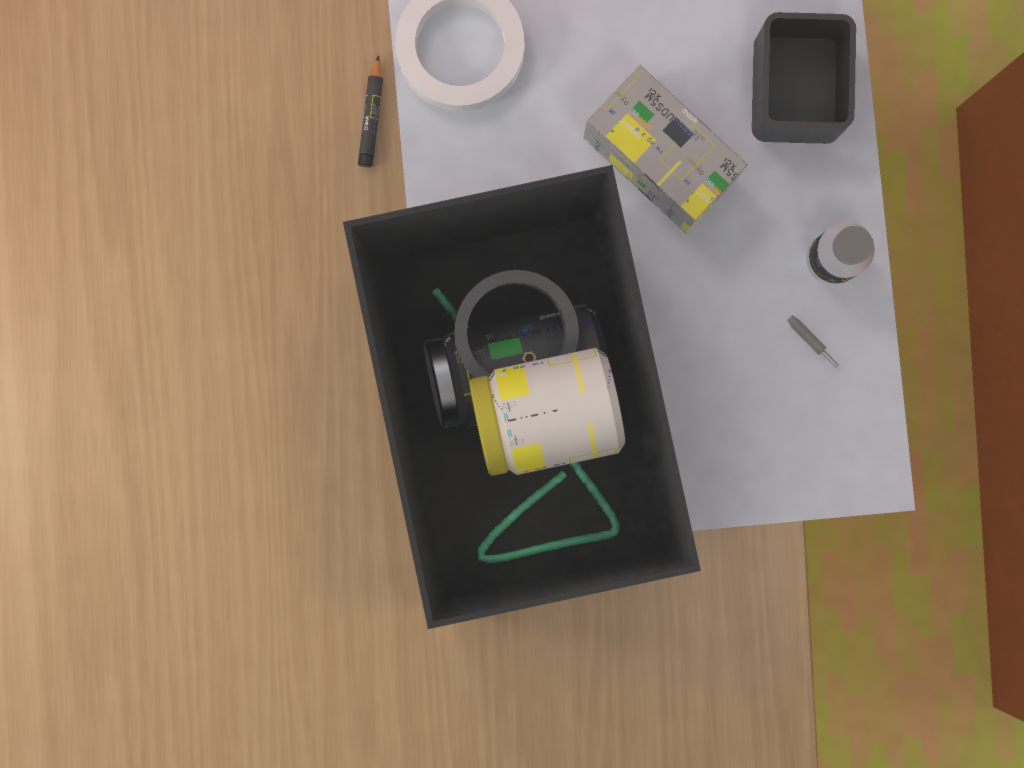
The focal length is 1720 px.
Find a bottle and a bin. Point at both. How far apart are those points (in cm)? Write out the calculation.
Bottle: at (840, 253), depth ≈ 137.4 cm
Bin: at (804, 77), depth ≈ 147.3 cm
Offset in the image plane ≈ 15.8 cm
Depth offset = 147.3 − 137.4 = 9.9 cm
Straight-line distance = √(offset in the image plane² + depth offset²) = √(15.8² + 9.9²) = 18.6 cm
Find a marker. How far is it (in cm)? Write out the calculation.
Location: (371, 116)
Opposite edges: (364, 166), (378, 55)
Span in pixels = √((378 − 364)² + (166 − 55)²) = 112 px
Actual span ≈ 9.7 cm
Distance = focal length × actual span ÷ span in pixels = 1720 × 9.7 ÷ 112 = 149.0 cm
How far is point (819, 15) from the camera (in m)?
1.413
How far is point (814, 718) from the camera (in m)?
1.448
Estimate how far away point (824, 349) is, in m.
1.454
